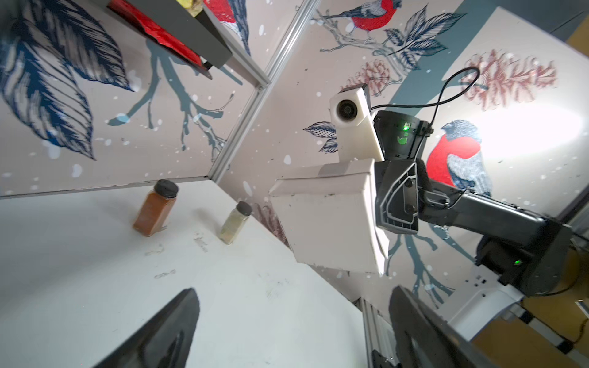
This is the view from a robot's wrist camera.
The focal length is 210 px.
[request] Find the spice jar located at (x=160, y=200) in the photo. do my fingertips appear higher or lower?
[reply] lower
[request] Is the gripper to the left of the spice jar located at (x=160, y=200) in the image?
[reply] nope
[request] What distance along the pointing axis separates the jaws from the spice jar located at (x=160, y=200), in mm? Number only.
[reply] 281
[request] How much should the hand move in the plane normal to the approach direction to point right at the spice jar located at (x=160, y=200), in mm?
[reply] left: 258 and down: 127
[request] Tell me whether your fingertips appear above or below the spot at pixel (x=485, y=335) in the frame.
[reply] above
